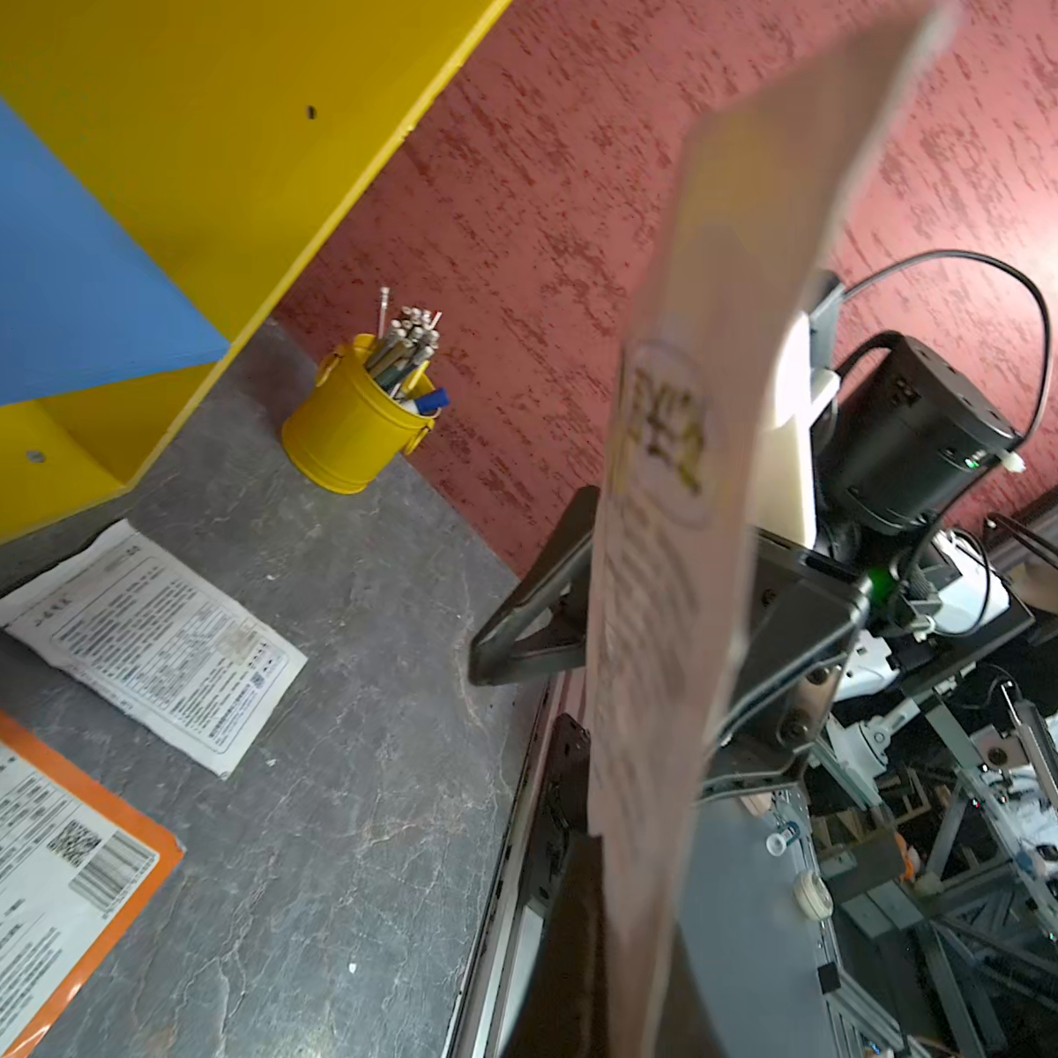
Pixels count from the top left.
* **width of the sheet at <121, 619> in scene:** 9.3 centimetres
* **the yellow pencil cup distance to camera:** 53.6 centimetres
